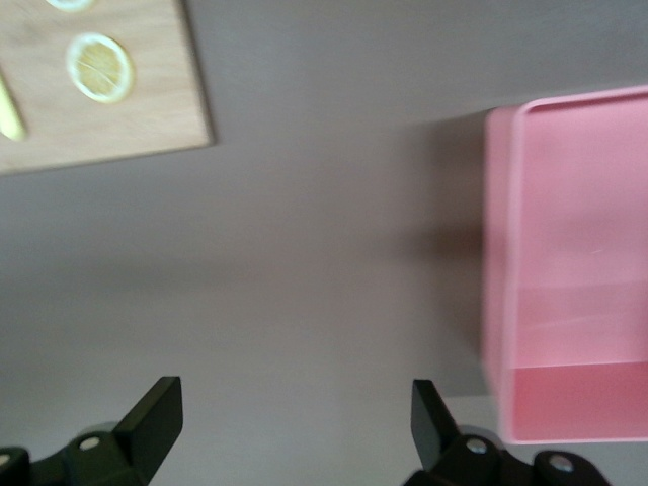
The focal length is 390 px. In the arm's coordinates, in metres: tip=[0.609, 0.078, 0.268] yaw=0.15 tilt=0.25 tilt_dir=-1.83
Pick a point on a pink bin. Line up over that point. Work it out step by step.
Pink bin: pixel (565, 289)
Going straight down, the gripper lands at: (338, 216)
Offset right in the image ~ 0.247 m
Offset up in the image ~ -0.078 m
Image right, in the arm's axes = (cos(yaw), sin(yaw)) = (cos(0.15), sin(0.15)) = (0.989, 0.149)
Image up, in the arm's axes = (-sin(yaw), cos(yaw)) = (-0.149, 0.989)
Move = offset right * image right + offset up * image up = 0.247 * (0.989, 0.149) + (-0.078) * (-0.149, 0.989) = (0.256, -0.040) m
New position = tip + move = (0.609, 0.078) + (0.256, -0.040) = (0.865, 0.038) m
Distance to move = sqrt(0.256**2 + (-0.040)**2) = 0.259 m
Already lined up (within 0.02 m)? 0.259 >= 0.02, so no
